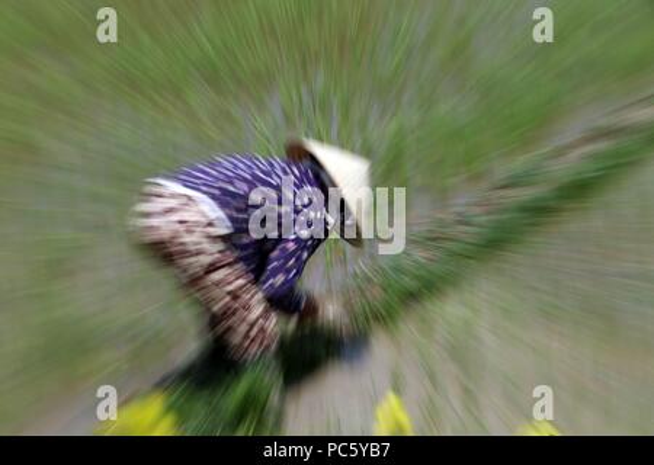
the spot at (x=121, y=209) to the purple patterned shirt at (x=239, y=211) straight line - 0.82 m
the farmer at (x=230, y=241) to the spot at (x=635, y=318) straight line - 1.65 m
the spot at (x=346, y=22) to the conical straw hat at (x=340, y=176) straight line - 1.32 m
viewer distance to the purple patterned shirt - 3.72 m
farther from lens, the farmer or the spot at (x=635, y=318) - the spot at (x=635, y=318)
the spot at (x=121, y=209) distance to camera - 4.36 m
front-most of the spot at (x=346, y=22), the conical straw hat - the conical straw hat
